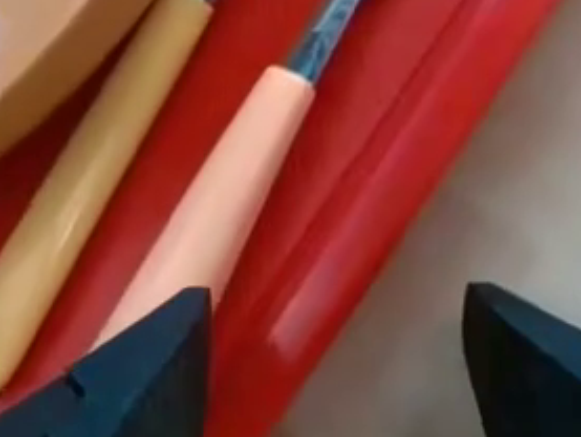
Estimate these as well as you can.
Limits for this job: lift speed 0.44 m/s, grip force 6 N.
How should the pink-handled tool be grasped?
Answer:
Close the fingers across the sides of its handle and lift it gently.
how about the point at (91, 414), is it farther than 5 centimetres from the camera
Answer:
Yes.
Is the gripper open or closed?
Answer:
open
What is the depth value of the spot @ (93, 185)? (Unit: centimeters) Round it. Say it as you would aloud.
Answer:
Fourteen centimetres.
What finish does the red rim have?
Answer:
smooth and glossy
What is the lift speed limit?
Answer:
0.44 m/s
